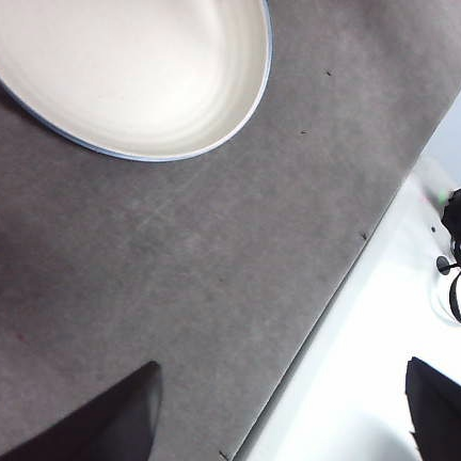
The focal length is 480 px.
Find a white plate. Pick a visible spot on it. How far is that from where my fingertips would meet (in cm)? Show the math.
Where the fingertips would meet: at (289, 373), depth ≈ 12.3 cm
White plate: at (157, 80), depth ≈ 35.4 cm
Ahead = object depth − fingertip depth = 35.4 − 12.3 = 23.1 cm
Right of the fingertips ≈ -9.4 cm
Down from the fingertips ≈ -15.8 cm
Straight-line distance = √(ahead² + right² + down²) = √(23.1² + (-9.4)² + (-15.8)²) = 29.5 cm
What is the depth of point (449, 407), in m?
0.09
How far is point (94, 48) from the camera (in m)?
0.33
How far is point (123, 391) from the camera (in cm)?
10.3
